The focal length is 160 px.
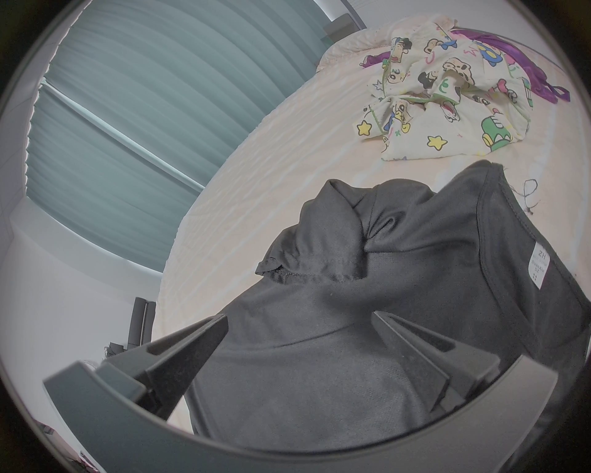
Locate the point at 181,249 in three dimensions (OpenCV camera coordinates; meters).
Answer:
(-0.580, 0.065, 0.708)

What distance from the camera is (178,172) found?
115.8 cm

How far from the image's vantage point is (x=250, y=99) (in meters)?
0.963

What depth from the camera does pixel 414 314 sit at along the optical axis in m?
0.093

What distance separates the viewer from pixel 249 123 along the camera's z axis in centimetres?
109.2

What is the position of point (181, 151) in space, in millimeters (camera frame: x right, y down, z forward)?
(-953, -709, 1054)

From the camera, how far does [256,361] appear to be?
6.41 inches

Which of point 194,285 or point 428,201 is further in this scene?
point 194,285

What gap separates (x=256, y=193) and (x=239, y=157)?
0.470m

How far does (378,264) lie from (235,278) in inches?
9.34

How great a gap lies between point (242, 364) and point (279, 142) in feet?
1.723

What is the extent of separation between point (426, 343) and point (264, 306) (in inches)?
6.94

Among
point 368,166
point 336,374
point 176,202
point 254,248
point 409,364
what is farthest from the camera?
point 176,202

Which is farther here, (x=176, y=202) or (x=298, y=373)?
(x=176, y=202)

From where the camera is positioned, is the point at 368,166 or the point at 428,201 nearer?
the point at 428,201

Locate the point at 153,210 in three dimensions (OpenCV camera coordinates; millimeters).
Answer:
(-1458, -270, 1288)

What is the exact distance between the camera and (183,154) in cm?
107.7

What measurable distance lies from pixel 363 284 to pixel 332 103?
1.498 feet

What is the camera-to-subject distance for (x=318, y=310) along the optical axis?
0.484 ft

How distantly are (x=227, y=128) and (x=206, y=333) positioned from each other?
1.442 metres

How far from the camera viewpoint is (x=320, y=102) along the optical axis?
0.401m

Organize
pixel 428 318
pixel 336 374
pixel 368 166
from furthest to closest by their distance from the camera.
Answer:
pixel 368 166 → pixel 336 374 → pixel 428 318

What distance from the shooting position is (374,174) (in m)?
0.175
